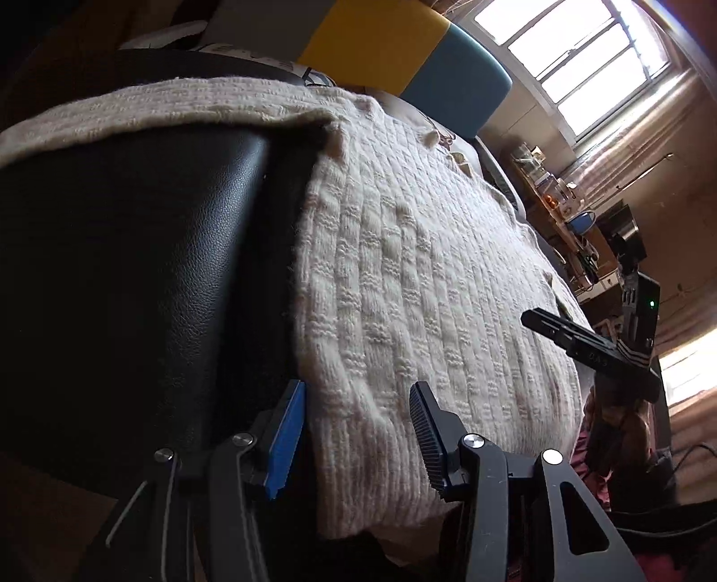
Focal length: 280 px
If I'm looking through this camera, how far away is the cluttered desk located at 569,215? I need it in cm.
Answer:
Close to 124.9 cm.
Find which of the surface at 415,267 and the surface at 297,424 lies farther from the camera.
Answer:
the surface at 415,267
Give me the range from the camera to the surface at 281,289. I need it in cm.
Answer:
14.3 cm from the camera.
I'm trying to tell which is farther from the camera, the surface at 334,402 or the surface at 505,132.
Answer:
The surface at 505,132 is farther.
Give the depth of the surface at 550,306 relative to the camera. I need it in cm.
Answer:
The camera is 36.8 cm from the surface at 550,306.
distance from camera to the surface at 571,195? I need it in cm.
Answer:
Its depth is about 109.7 cm.
